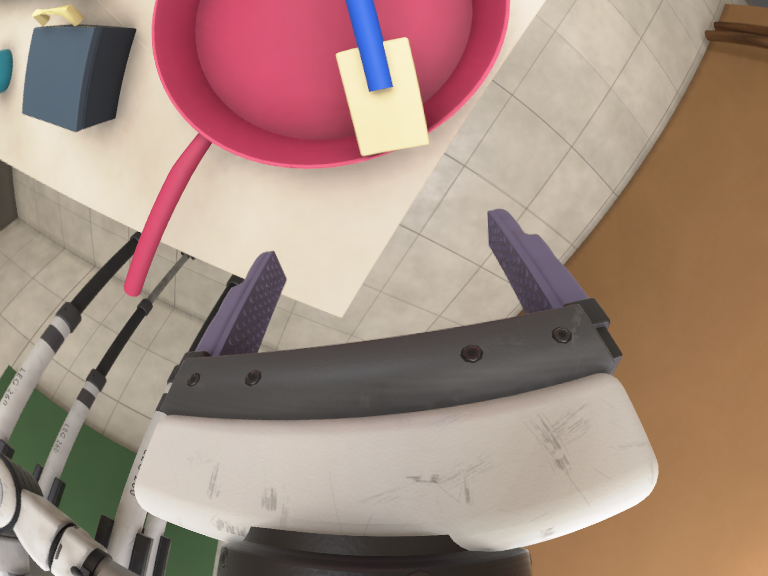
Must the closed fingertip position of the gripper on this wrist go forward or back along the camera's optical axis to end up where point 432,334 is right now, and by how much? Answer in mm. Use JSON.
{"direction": "back", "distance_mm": 85}

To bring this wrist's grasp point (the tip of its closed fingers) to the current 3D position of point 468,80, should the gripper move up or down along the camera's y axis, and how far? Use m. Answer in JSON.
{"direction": "up", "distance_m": 0.125}

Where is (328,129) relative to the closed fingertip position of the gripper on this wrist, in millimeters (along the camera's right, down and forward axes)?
(-44, -110, 72)

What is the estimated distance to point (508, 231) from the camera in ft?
0.39

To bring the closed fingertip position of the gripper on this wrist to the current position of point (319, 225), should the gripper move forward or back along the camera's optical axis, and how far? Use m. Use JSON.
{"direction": "forward", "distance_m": 0.132}

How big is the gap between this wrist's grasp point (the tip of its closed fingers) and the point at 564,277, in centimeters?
9.0

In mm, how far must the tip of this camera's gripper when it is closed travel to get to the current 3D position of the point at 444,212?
940

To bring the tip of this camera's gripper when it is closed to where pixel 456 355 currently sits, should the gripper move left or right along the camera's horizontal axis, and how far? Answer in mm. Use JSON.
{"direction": "right", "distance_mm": 17}

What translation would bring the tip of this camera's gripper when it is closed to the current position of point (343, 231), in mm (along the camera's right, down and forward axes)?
(-37, -33, 136)

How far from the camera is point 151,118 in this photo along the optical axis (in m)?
0.20

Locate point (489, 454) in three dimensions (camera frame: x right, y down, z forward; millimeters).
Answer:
(17, 27, 41)

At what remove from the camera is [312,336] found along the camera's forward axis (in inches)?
55.57

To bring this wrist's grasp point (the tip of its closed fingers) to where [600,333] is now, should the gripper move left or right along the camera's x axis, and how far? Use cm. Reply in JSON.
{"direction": "right", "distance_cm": 6.2}

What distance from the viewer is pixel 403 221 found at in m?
1.05

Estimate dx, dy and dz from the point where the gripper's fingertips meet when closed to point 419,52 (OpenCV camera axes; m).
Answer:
(0.030, -0.162, 0.032)

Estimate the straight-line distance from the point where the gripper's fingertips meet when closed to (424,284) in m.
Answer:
1.09

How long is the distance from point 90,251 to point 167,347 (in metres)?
0.76

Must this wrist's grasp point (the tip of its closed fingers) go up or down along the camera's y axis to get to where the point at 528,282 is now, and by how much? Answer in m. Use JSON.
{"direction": "down", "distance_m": 0.020}

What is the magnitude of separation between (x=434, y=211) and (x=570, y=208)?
1.832 ft

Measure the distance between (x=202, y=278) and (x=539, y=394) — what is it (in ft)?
4.70
